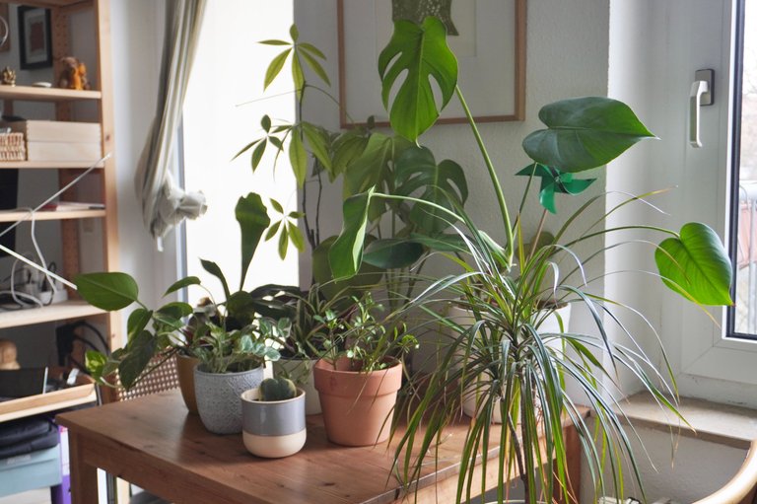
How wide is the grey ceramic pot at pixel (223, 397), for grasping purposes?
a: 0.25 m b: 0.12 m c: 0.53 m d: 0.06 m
b
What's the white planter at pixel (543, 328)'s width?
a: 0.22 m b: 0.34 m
a
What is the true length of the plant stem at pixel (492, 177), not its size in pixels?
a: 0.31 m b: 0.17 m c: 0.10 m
a
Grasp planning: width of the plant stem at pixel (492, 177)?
0.01 m
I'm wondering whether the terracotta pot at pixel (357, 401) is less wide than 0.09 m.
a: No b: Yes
a
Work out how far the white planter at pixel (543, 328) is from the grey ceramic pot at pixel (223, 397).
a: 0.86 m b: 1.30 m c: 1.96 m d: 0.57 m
d
